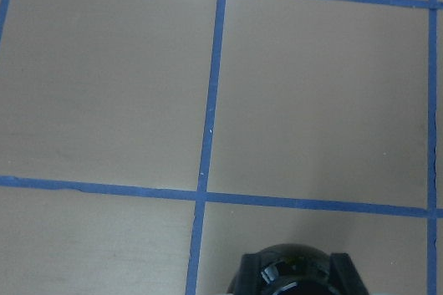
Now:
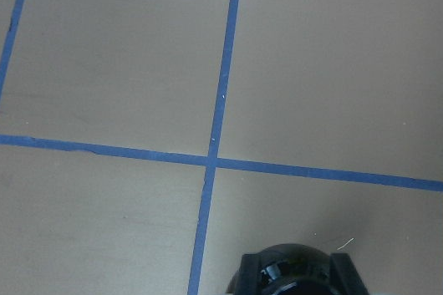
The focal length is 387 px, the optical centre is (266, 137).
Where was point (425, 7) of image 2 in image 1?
[400, 41]
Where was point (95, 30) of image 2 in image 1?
[78, 66]
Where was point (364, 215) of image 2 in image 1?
[349, 243]
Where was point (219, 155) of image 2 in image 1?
[208, 190]
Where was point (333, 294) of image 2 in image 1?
on the gripper
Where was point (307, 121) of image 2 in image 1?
[292, 153]
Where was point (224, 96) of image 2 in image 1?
[211, 130]
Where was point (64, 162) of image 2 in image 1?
[50, 201]
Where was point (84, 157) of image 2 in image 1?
[70, 196]
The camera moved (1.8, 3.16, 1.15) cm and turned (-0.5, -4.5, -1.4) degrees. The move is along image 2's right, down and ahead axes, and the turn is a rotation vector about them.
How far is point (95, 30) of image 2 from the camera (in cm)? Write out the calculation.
Match in image 1: (78, 66)
Lens distortion: small
With the camera's turn undone = (78, 66) rotated by (0.5, 4.5, 1.4) degrees = (116, 61)
Shift in y = 61 - 30 = 31 px
Pixels from centre = 61 - 137 = -76 px
Depth = (focal length · move down - pixels from centre · move ahead) / shift = (387 · 3.16 - (-76) · 1.15) / 31 = (1222.92 - (-87.4)) / 31 = 1310.32 / 31 = 42.3 cm
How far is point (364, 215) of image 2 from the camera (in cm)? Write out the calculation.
Match in image 1: (349, 243)
Lens distortion: small
With the camera's turn undone = (349, 243) rotated by (0.5, 4.5, 1.4) degrees = (379, 244)
Shift in y = 244 - 215 = 29 px
Pixels from centre = 244 - 137 = 107 px
Depth = (focal length · move down - pixels from centre · move ahead) / shift = (387 · 3.16 - 107 · 1.15) / 29 = (1222.92 - 123.05) / 29 = 1099.87 / 29 = 37.9 cm
